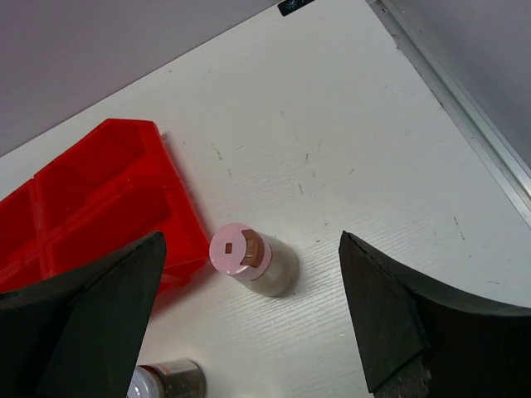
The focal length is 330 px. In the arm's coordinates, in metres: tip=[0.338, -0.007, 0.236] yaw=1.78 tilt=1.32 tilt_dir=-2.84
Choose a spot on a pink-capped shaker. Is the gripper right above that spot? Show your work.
Pink-capped shaker: pixel (253, 257)
Spot straight below the gripper: (333, 299)
Gap right in the picture ≈ -0.047 m
Gap up in the picture ≈ 0.023 m
Picture right, in the arm's axes = (cos(yaw), sin(yaw)) = (cos(1.78), sin(1.78)) = (-0.208, 0.978)
Picture up, in the arm's axes = (-sin(yaw), cos(yaw)) = (-0.978, -0.208)
Move = gap right × picture right + gap up × picture up = -0.047 × (-0.208, 0.978) + 0.023 × (-0.978, -0.208) = (-0.013, -0.051) m
Target = tip + move = (0.338, -0.007) + (-0.013, -0.051) = (0.325, -0.058) m
Distance to move = √((-0.013)² + (-0.051)²) = 0.053 m
Lined up (within 0.02 m)? 0.053 ≥ 0.02, so no
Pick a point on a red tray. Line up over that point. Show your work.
Red tray: pixel (113, 190)
Spot straight below the gripper: (333, 299)
Gap right in the picture ≈ -0.242 m
Gap up in the picture ≈ 0.127 m
Picture right, in the arm's axes = (cos(yaw), sin(yaw)) = (cos(1.78), sin(1.78)) = (-0.208, 0.978)
Picture up, in the arm's axes = (-sin(yaw), cos(yaw)) = (-0.978, -0.208)
Move = gap right × picture right + gap up × picture up = -0.242 × (-0.208, 0.978) + 0.127 × (-0.978, -0.208) = (-0.074, -0.263) m
Target = tip + move = (0.338, -0.007) + (-0.074, -0.263) = (0.264, -0.270) m
Distance to move = √((-0.074)² + (-0.263)²) = 0.273 m
Lined up before moving (within 0.02 m)? 0.273 ≥ 0.02, so no
